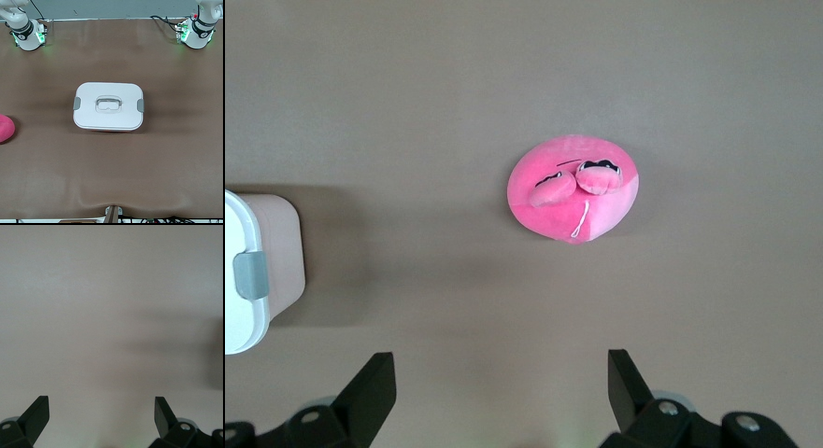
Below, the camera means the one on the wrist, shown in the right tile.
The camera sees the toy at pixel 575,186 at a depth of 436 millimeters.
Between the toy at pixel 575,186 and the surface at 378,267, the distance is 401 millimeters.
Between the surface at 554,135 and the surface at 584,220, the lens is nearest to the surface at 584,220.
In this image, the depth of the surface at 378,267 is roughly 640 millimeters.
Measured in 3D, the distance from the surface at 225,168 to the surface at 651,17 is 747 millimeters.
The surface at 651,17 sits 559 millimeters from the camera.
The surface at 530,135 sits 595 millimeters from the camera.
